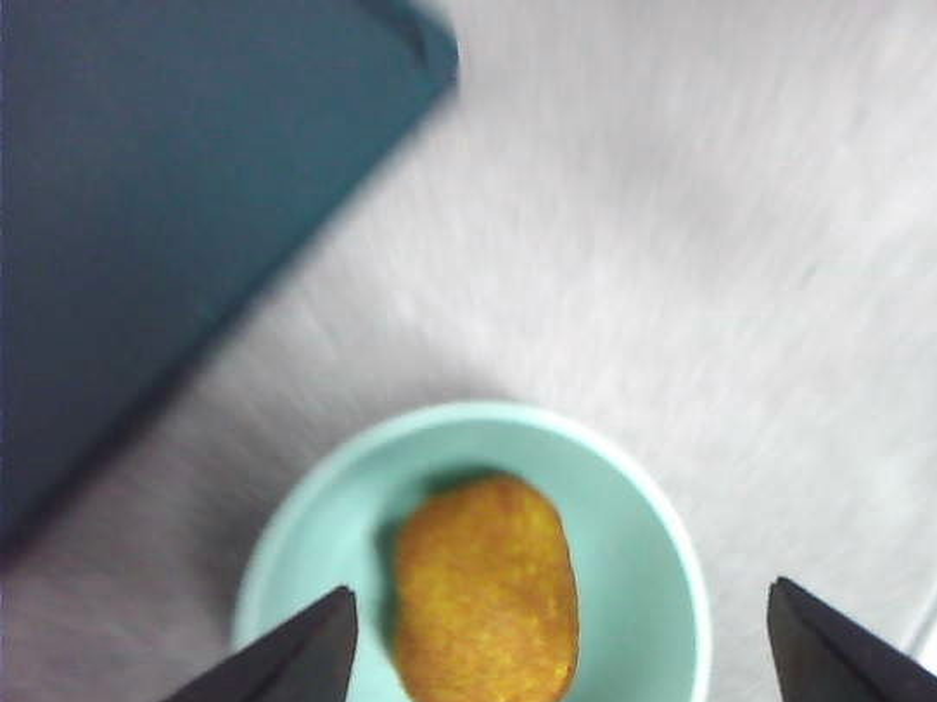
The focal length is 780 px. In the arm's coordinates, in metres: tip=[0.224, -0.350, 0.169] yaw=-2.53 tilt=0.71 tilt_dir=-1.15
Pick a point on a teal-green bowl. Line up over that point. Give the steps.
Teal-green bowl: at (649, 573)
Where the gripper would land: (515, 643)
Gap right in the picture: about 0.041 m
Gap up in the picture: about 0.020 m
Picture right, in the arm's axes = (cos(yaw), sin(yaw)) = (cos(-2.53), sin(-2.53)) = (-0.819, -0.574)
Picture up, in the arm's axes = (-sin(yaw), cos(yaw)) = (0.574, -0.819)
Move = gap right * picture right + gap up * picture up = 0.041 * (-0.819, -0.574) + 0.020 * (0.574, -0.819) = (-0.022, -0.040) m
Target = tip + move = (0.224, -0.350) + (-0.022, -0.040) = (0.202, -0.390) m
Distance to move = sqrt((-0.022)^2 + (-0.040)^2) = 0.046 m
Already lined up (within 0.02 m)? 0.046 >= 0.02, so no
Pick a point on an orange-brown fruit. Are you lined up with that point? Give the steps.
Orange-brown fruit: at (486, 599)
Where the gripper would land: (515, 643)
Gap right in the picture: about -0.008 m
Gap up in the picture: about 0.011 m
Picture right, in the arm's axes = (cos(yaw), sin(yaw)) = (cos(-2.53), sin(-2.53)) = (-0.819, -0.574)
Picture up, in the arm's axes = (-sin(yaw), cos(yaw)) = (0.574, -0.819)
Move = gap right * picture right + gap up * picture up = -0.008 * (-0.819, -0.574) + 0.011 * (0.574, -0.819) = (0.013, -0.004) m
Target = tip + move = (0.224, -0.350) + (0.013, -0.004) = (0.237, -0.354) m
Distance to move = sqrt(0.013^2 + (-0.004)^2) = 0.014 m
Lined up (within 0.02 m)? 0.014 < 0.02, so yes
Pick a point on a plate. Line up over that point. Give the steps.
Plate: at (336, 540)
Where the gripper would land: (515, 643)
Gap right in the picture: about -0.053 m
Gap up in the picture: about 0.032 m
Picture right, in the arm's axes = (cos(yaw), sin(yaw)) = (cos(-2.53), sin(-2.53)) = (-0.819, -0.574)
Picture up, in the arm's axes = (-sin(yaw), cos(yaw)) = (0.574, -0.819)
Move = gap right * picture right + gap up * picture up = -0.053 * (-0.819, -0.574) + 0.032 * (0.574, -0.819) = (0.062, 0.004) m
Target = tip + move = (0.224, -0.350) + (0.062, 0.004) = (0.286, -0.346) m
Distance to move = sqrt(0.062^2 + 0.004^2) = 0.062 m
Already lined up (within 0.02 m)? 0.062 >= 0.02, so no
